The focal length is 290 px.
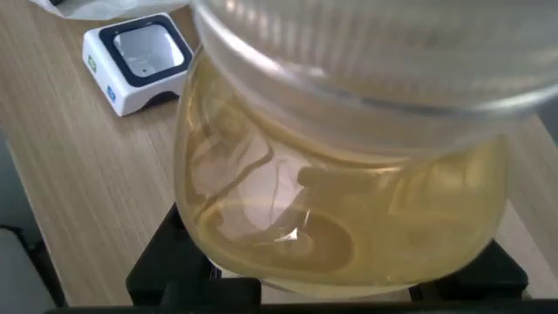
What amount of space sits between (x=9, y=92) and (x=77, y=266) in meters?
0.210

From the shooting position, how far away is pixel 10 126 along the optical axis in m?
0.307

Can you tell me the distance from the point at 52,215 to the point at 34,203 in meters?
0.022

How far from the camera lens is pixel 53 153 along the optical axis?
12.50 inches

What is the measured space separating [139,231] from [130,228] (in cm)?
1.1

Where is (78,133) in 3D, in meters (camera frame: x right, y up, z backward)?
(-0.239, 0.028, -0.335)

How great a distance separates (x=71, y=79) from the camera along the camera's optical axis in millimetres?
351

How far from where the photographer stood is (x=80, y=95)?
0.350 meters

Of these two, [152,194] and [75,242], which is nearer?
[75,242]

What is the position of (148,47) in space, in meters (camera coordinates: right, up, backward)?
(-0.161, 0.136, -0.349)

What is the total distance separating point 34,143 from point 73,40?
148 mm

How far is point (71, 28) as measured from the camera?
1.217 feet

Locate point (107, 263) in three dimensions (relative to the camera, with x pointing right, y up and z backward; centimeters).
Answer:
(-18.6, -11.6, -30.8)

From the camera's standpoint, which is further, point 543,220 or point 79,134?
point 79,134

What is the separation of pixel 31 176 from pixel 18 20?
20.0 centimetres

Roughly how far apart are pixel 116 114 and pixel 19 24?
153 mm

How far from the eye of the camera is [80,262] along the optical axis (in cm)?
29.7

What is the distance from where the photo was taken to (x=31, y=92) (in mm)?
326

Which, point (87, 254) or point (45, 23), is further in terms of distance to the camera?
point (45, 23)

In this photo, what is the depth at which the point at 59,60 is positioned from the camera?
352 millimetres

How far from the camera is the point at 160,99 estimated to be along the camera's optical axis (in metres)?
0.381
